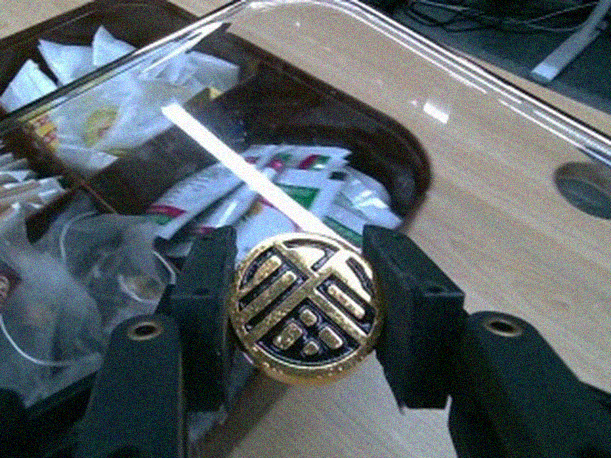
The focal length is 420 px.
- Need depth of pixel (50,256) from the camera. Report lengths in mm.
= 159
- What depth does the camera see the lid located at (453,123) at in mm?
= 315
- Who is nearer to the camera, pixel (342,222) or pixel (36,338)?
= pixel (36,338)
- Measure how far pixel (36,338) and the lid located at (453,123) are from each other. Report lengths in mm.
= 293
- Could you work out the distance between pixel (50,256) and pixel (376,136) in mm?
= 166
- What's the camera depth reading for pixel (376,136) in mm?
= 223
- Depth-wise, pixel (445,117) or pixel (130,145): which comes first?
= pixel (130,145)
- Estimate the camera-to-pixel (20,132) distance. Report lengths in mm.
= 222
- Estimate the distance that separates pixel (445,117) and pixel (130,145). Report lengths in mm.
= 226
